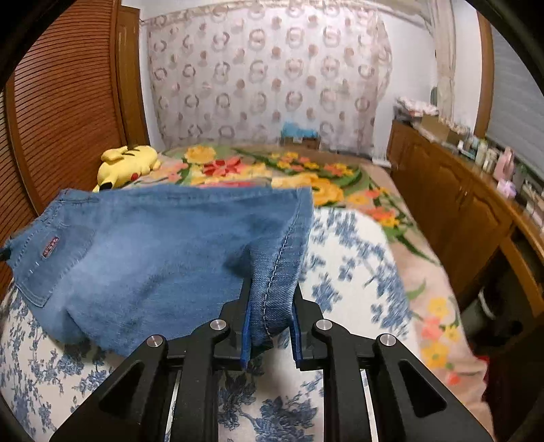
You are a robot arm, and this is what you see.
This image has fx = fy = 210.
**Question:** Which of the spot at pixel (293, 175) or the spot at pixel (257, 55) is the shorter distance from the camera?
**Answer:** the spot at pixel (293, 175)

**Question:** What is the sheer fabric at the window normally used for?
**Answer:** covering the window and softening light

**Question:** depth of the yellow toy at (128, 165)
Roughly is fine.
**Answer:** approximately 81cm

**Question:** Camera distance of the spot at pixel (310, 63)? Roughly is fine.
**Answer:** approximately 132cm

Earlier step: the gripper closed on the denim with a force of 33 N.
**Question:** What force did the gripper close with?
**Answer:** The gripper closed with a force of 33 N.

**Question:** Between the spot at pixel (288, 317) and the spot at pixel (298, 171), which is at greater depth?
**Answer:** the spot at pixel (298, 171)

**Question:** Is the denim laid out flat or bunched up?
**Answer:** partly flat, bunched near the gripper

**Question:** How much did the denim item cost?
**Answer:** I can't tell its price from the photo.

